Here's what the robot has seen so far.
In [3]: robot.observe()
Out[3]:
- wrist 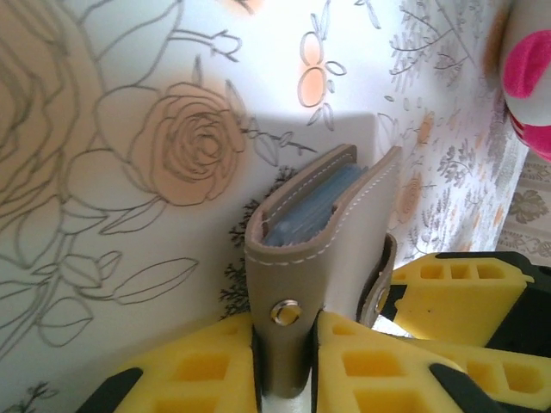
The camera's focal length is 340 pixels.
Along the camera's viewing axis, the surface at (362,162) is 0.133 m out.
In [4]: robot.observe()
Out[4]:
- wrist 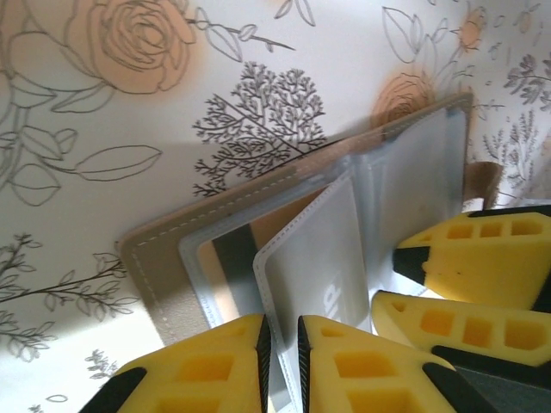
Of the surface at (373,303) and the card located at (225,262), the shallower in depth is the card located at (225,262).
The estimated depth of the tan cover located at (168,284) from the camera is 0.098 m.
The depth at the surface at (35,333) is 0.086 m.
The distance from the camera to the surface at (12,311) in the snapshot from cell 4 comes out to 0.082 m.
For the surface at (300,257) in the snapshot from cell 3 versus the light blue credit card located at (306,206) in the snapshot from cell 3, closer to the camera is the surface at (300,257) in the snapshot from cell 3.
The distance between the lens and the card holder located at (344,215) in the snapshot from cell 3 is 0.078 m.
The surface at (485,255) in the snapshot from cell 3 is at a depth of 0.158 m.
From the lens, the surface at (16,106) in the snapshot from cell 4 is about 0.071 m away.
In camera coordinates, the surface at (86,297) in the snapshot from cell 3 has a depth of 0.064 m.
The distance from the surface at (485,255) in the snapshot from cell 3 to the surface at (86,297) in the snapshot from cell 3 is 0.165 m.
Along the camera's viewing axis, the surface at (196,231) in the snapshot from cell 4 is 0.097 m out.
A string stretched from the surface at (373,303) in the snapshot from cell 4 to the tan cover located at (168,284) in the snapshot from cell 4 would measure 0.082 m.
